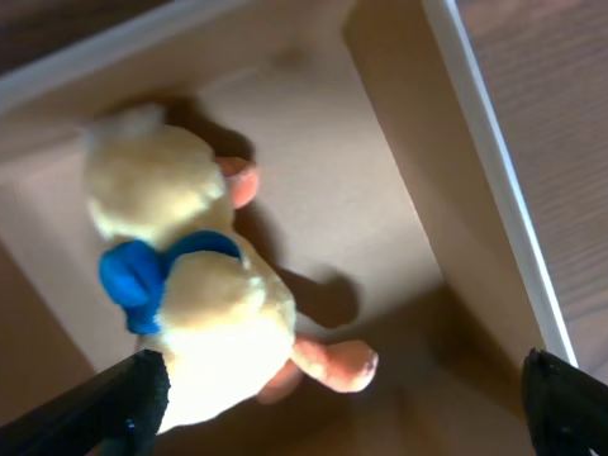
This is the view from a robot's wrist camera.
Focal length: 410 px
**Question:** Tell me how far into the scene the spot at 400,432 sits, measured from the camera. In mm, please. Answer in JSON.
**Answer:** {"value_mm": 200}

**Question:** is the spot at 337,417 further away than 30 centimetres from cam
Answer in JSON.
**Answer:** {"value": false}

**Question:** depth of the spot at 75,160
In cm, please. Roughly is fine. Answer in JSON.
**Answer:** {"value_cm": 19}

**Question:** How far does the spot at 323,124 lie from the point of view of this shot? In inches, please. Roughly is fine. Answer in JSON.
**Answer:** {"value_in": 8}

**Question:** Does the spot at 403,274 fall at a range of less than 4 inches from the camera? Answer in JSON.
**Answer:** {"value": false}

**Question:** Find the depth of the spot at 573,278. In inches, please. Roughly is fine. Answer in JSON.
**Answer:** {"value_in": 9}

